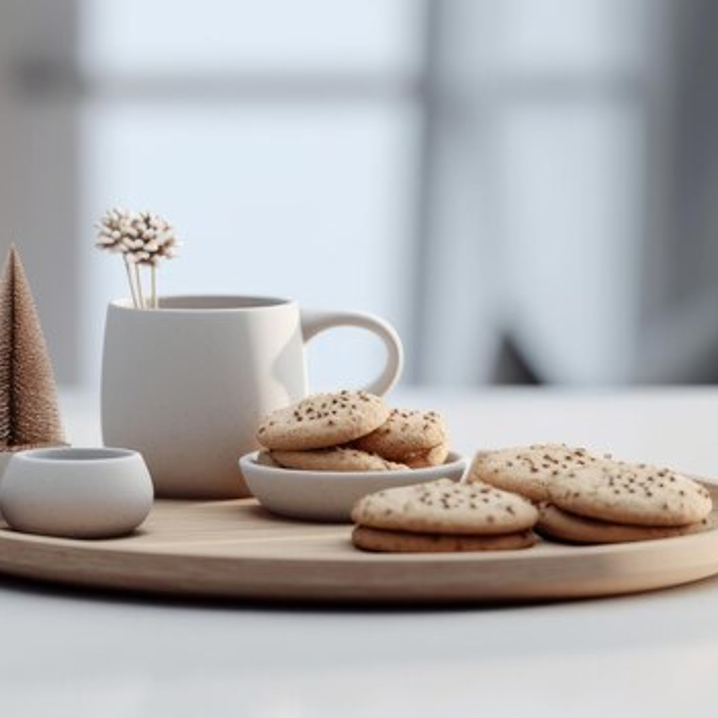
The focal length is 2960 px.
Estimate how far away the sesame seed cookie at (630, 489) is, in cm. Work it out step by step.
Edges: (548, 483), (713, 507)
Real size ≈ 6.5 cm
Apparent size = sqrt((713 - 548)^2 + (507 - 483)^2) = 167 px
Depth = focal length * real size / apparent size = 2960 * 6.5 / 167 = 115.2 cm
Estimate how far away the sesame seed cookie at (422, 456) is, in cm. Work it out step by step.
Edges: (402, 462), (448, 448)
Real size ≈ 2.1 cm
Apparent size = sqrt((448 - 402)^2 + (462 - 448)^2) = 48 px
Depth = focal length * real size / apparent size = 2960 * 2.1 / 48 = 129.5 cm
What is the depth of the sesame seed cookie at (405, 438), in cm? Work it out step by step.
Edges: (357, 440), (444, 445)
Real size ≈ 3.6 cm
Apparent size = sqrt((444 - 357)^2 + (445 - 440)^2) = 87 px
Depth = focal length * real size / apparent size = 2960 * 3.6 / 87 = 122.5 cm
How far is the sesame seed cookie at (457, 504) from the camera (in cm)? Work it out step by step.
Edges: (353, 508), (537, 508)
Real size ≈ 7.0 cm
Apparent size = 537 - 353 = 184 px
Depth = focal length * real size / apparent size = 2960 * 7.0 / 184 = 112.6 cm
